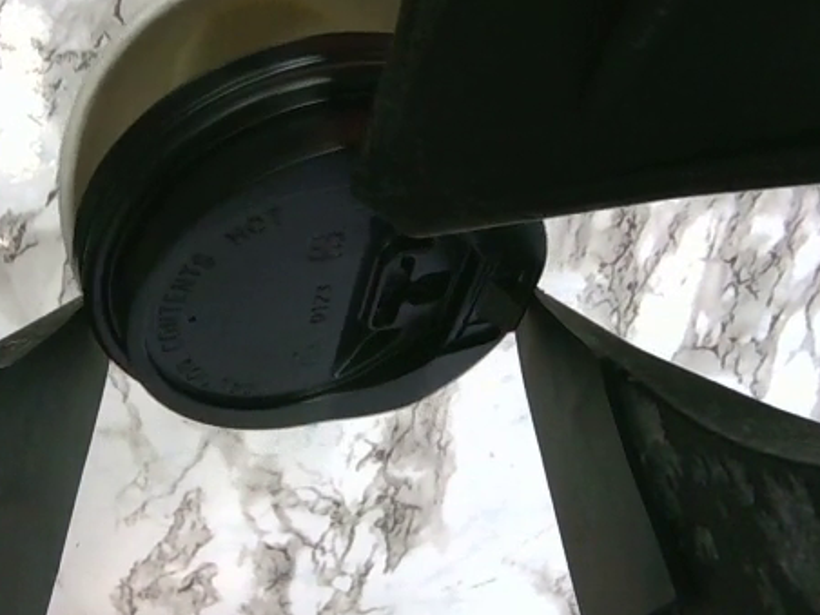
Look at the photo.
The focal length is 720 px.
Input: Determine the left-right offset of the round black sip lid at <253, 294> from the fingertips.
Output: Left by 0.3 in.
